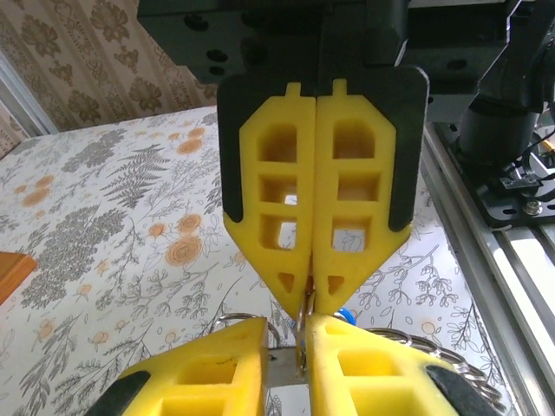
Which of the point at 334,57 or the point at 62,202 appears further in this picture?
the point at 62,202

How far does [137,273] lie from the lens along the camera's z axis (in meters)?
0.341

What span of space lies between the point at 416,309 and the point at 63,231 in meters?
0.411

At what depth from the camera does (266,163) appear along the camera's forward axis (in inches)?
3.52

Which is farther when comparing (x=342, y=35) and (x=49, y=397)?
(x=49, y=397)

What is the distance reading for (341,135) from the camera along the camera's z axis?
0.288 feet

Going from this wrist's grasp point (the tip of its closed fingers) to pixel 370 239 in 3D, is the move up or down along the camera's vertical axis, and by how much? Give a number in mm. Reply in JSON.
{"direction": "up", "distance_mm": 26}

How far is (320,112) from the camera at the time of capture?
8.4 cm

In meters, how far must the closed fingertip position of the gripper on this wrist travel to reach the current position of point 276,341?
0.173

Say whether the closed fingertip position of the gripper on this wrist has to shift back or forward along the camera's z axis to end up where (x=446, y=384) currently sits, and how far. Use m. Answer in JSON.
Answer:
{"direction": "back", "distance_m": 0.035}

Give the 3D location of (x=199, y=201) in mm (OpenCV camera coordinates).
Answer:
(-98, -9, 408)

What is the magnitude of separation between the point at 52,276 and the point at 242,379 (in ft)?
1.272

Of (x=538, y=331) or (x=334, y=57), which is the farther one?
(x=538, y=331)

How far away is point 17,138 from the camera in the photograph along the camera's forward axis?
2.232 ft

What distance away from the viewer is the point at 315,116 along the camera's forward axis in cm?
8.5

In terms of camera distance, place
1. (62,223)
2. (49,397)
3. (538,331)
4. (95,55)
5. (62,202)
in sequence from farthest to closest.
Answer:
(95,55) → (62,202) → (62,223) → (49,397) → (538,331)

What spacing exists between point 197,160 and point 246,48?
0.403 m

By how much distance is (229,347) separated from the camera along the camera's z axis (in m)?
0.073

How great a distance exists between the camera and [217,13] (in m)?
0.087

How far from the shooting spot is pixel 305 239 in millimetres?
91

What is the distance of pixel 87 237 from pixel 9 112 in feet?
1.533

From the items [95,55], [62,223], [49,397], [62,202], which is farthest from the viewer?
[95,55]

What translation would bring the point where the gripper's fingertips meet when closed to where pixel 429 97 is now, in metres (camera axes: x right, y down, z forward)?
(0.051, -0.074, 0.025)

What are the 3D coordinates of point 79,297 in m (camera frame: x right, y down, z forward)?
(-0.199, 0.088, 0.331)

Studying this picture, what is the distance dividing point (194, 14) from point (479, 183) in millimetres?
322

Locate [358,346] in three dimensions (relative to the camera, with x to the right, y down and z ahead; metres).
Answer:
(0.017, 0.030, 0.072)

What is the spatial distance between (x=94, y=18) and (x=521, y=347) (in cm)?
72.8
